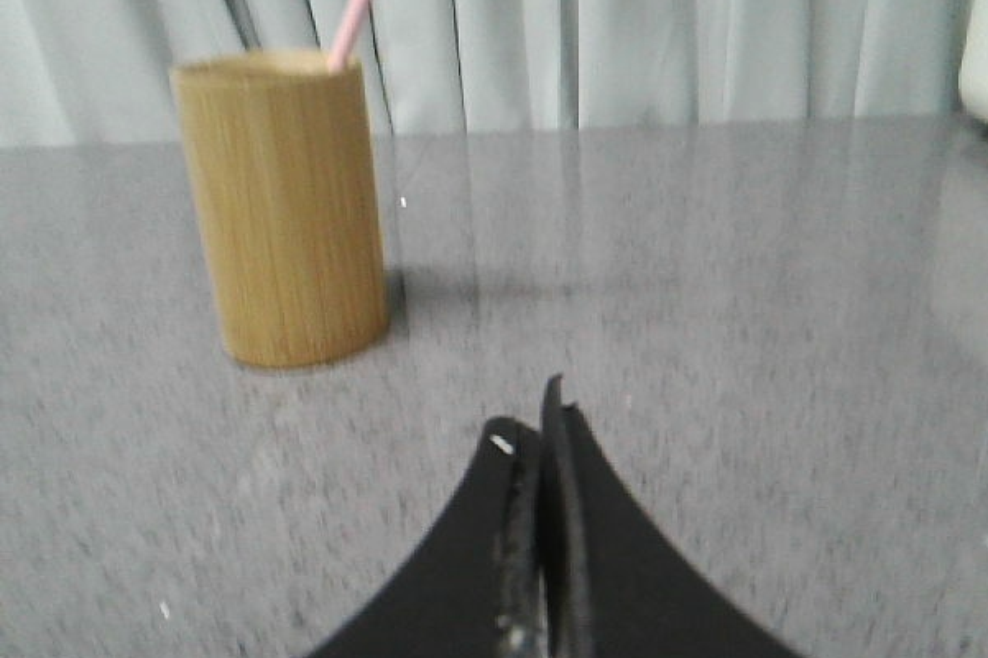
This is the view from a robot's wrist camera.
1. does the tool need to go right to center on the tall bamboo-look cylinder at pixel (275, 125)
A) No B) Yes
A
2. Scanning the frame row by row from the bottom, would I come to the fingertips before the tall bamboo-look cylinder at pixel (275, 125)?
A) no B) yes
B
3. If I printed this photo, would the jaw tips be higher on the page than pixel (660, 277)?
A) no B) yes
A
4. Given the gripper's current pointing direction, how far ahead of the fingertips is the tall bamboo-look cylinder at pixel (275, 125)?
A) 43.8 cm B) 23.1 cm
B
